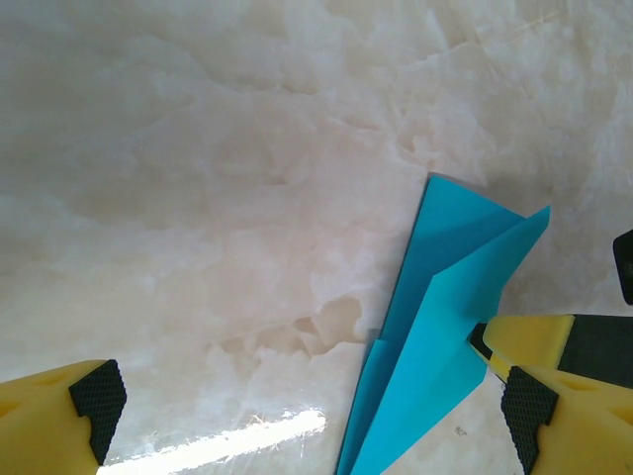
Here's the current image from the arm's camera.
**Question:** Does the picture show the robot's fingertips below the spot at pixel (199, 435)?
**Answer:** No.

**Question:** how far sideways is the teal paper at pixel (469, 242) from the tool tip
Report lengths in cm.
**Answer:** 9.4 cm to the right.

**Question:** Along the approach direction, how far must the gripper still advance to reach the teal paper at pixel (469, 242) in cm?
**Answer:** 14.2 cm.

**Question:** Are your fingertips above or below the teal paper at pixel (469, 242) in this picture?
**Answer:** Below.

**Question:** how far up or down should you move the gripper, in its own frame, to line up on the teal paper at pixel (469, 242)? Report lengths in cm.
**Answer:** 3.2 cm down.

